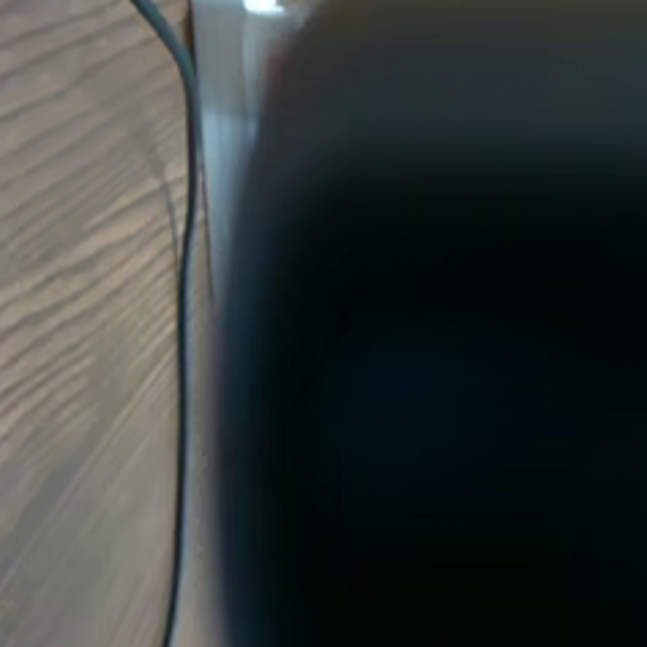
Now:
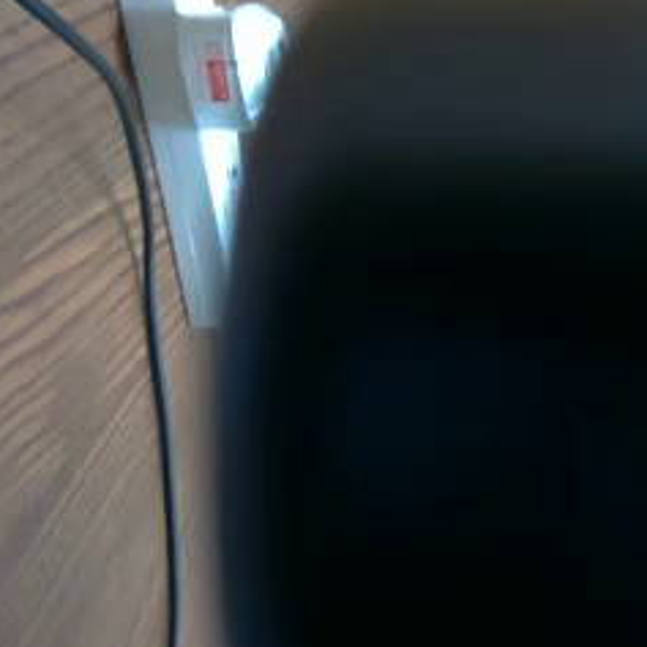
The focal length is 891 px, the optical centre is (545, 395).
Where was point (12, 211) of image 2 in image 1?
[80, 180]
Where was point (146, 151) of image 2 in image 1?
[197, 133]
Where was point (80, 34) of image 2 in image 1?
[162, 16]
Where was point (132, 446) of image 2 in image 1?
[153, 415]
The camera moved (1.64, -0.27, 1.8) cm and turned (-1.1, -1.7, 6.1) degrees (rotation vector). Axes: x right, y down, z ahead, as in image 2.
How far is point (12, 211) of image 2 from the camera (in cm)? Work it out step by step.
Match in image 1: (80, 180)
Lens distortion: small
Corrected for the turn = (80, 180) rotated by (1.1, 1.7, -6.1) degrees = (90, 214)
Parallax in x = 90 − 12 = 78 px
Pixels from centre = 90 − 545 = -455 px
Depth = (focal length × move right − pixels from centre × move ahead) ÷ parallax = (891 × 1.64 − (-455) × 1.8) ÷ 78 = (1461.24 − (-819)) ÷ 78 = 2280.24 ÷ 78 = 29.2 cm
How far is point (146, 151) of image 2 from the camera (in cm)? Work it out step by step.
Match in image 1: (197, 133)
Lens distortion: small
Corrected for the turn = (197, 133) rotated by (1.1, 1.7, -6.1) degrees = (199, 154)
Parallax in x = 199 − 146 = 53 px
Pixels from centre = 199 − 545 = -346 px
Depth = (focal length × move right − pixels from centre × move ahead) ÷ parallax = (891 × 1.64 − (-346) × 1.8) ÷ 53 = (1461.24 − (-622.8)) ÷ 53 = 2084.04 ÷ 53 = 39.3 cm
